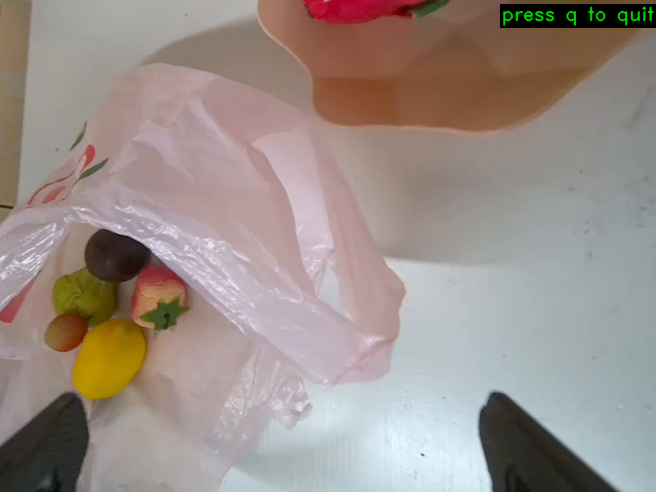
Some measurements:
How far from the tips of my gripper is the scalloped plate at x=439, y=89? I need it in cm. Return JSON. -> {"answer_cm": 20.0}
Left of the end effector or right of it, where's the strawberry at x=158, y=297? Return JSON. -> {"answer": "left"}
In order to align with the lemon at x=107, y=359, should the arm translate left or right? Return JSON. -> {"answer": "left"}
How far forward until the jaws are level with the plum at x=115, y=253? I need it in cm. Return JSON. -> {"answer_cm": 28.1}
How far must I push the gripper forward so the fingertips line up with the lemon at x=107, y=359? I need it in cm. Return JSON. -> {"answer_cm": 22.2}
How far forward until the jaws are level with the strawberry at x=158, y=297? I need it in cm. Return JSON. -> {"answer_cm": 22.8}
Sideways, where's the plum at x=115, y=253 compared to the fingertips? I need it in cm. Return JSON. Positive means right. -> {"right_cm": -17.0}
